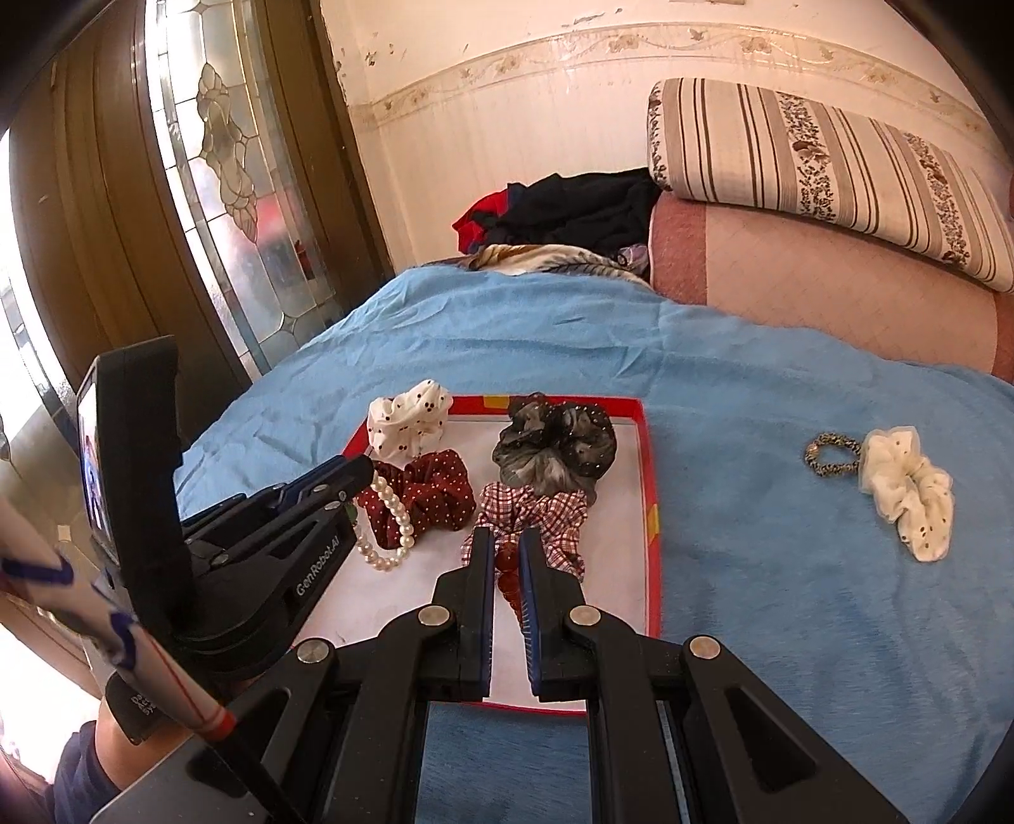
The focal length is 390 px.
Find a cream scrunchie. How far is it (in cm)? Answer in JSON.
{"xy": [406, 424], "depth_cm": 31.9}
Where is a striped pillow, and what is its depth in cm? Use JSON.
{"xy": [737, 144], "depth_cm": 37.4}
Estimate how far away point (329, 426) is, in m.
0.436
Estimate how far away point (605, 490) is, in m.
0.296
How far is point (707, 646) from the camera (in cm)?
6.4
